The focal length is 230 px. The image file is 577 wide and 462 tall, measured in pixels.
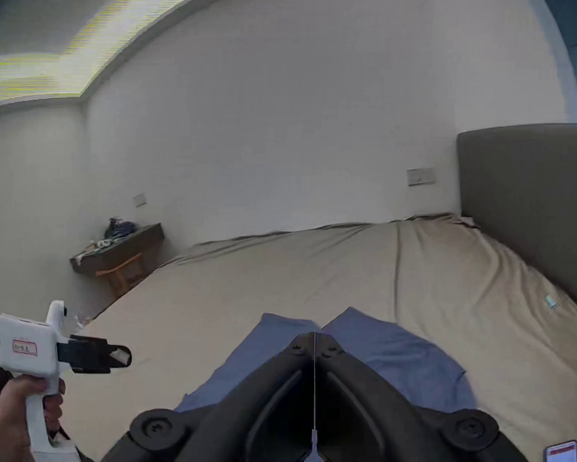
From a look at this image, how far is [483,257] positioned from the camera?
0.64 metres

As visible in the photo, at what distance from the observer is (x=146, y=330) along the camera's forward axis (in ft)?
2.35

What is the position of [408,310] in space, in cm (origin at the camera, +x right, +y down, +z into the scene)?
(32.8, 21.9, 53.9)

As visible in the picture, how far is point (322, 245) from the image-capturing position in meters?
1.15

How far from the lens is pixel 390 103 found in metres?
1.07

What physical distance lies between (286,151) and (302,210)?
0.39 meters

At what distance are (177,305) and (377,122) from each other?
1371 millimetres

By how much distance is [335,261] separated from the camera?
940 mm

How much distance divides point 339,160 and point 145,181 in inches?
61.56

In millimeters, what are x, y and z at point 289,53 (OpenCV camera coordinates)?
(-25, -1079, 1113)

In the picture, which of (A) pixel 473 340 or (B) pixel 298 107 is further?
(B) pixel 298 107

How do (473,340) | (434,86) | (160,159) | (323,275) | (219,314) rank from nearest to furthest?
(473,340) < (219,314) < (323,275) < (434,86) < (160,159)

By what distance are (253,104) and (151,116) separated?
911 millimetres

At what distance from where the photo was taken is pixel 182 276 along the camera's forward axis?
1160mm

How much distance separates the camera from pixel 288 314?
26.36 inches

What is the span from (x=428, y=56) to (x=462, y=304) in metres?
1.36

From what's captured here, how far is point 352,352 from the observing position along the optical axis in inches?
18.25

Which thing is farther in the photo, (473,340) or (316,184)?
(316,184)

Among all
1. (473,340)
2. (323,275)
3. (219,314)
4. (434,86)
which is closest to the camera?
(473,340)

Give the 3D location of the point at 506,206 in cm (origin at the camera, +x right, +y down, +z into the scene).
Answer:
(88.4, -11.7, 63.4)

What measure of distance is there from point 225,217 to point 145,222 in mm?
884

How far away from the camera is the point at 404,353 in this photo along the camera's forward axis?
408mm
